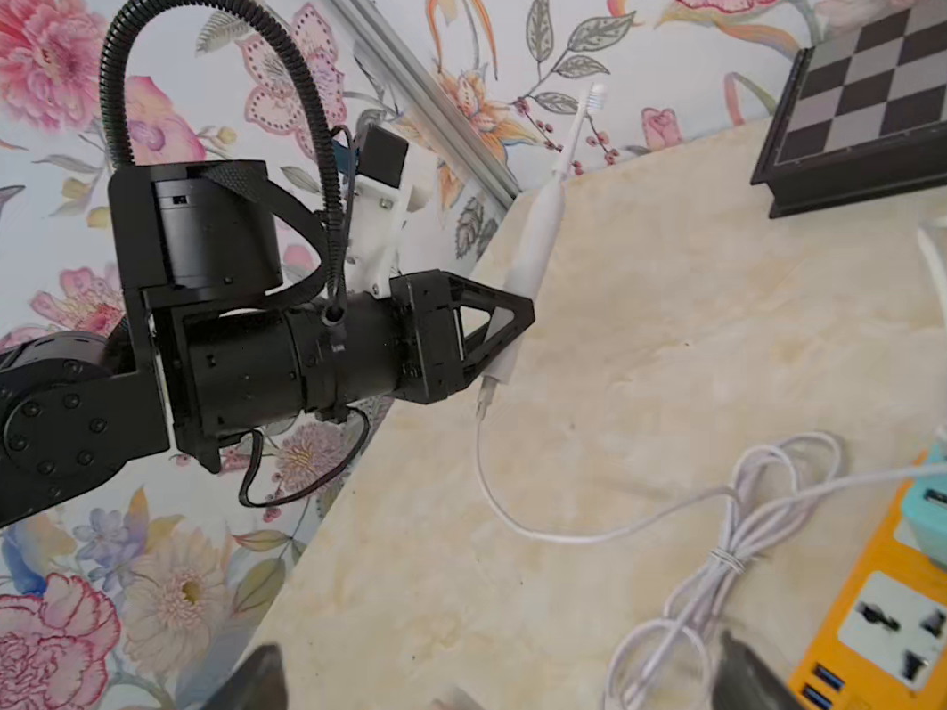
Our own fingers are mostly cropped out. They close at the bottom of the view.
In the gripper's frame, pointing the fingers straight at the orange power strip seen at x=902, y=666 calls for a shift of 16 cm right and 13 cm down.
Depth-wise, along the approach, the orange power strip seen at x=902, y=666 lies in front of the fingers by 10 cm.
